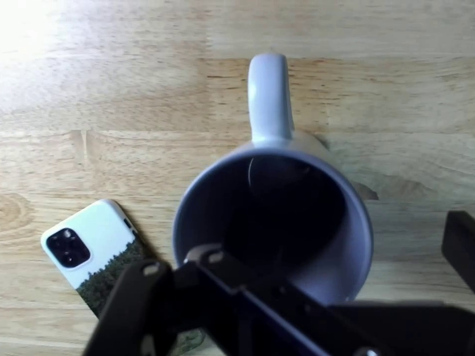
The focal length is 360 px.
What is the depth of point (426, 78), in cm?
24.9
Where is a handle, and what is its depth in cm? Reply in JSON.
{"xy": [267, 96], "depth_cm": 15.8}
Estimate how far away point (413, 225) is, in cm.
27.8
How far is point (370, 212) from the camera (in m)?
0.278
